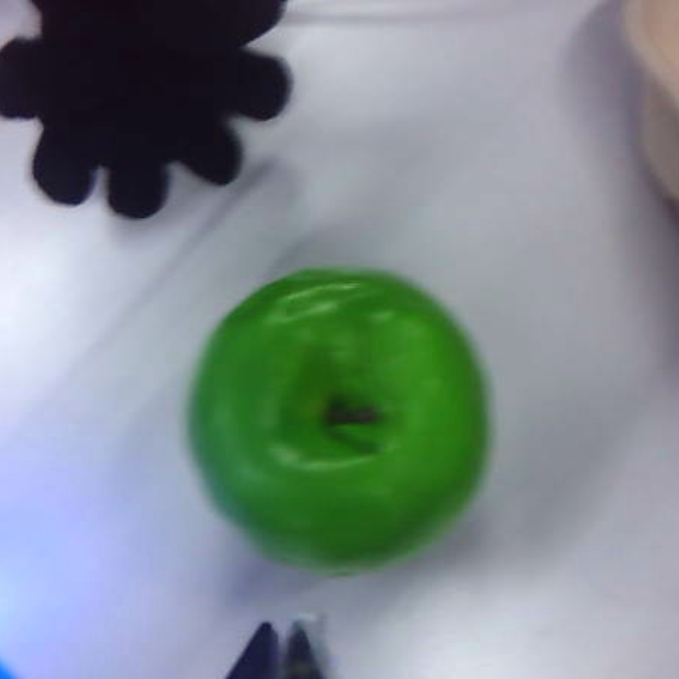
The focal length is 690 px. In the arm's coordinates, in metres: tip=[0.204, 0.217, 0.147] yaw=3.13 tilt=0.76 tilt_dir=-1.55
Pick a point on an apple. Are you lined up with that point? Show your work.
Apple: at (338, 417)
Going straight down, the gripper lands at: (318, 579)
Gap right in the picture ≈ 0.004 m
Gap up in the picture ≈ 0.038 m
Picture right, in the arm's axes = (cos(yaw), sin(yaw)) = (cos(3.13), sin(3.13)) = (-1.000, 0.012)
Picture up, in the arm's axes = (-sin(yaw), cos(yaw)) = (-0.012, -1.000)
Move = gap right × picture right + gap up × picture up = 0.004 × (-1.000, 0.012) + 0.038 × (-0.012, -1.000) = (-0.004, -0.038) m
New position = tip + move = (0.204, 0.217) + (-0.004, -0.038) = (0.200, 0.179) m
Length of the move = √((-0.004)² + (-0.038)²) = 0.038 m
Lined up (within 0.02 m)? 0.038 ≥ 0.02, so no
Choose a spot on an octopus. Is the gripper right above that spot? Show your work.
Octopus: at (138, 99)
Going straight down, the gripper lands at: (318, 579)
Gap right in the picture ≈ -0.062 m
Gap up in the picture ≈ 0.139 m
Picture right, in the arm's axes = (cos(yaw), sin(yaw)) = (cos(3.13), sin(3.13)) = (-1.000, 0.012)
Picture up, in the arm's axes = (-sin(yaw), cos(yaw)) = (-0.012, -1.000)
Move = gap right × picture right + gap up × picture up = -0.062 × (-1.000, 0.012) + 0.139 × (-0.012, -1.000) = (0.060, -0.140) m
New position = tip + move = (0.204, 0.217) + (0.060, -0.140) = (0.264, 0.077) m
Length of the move = √(0.060² + (-0.140)²) = 0.152 m
Lined up (within 0.02 m)? 0.152 ≥ 0.02, so no
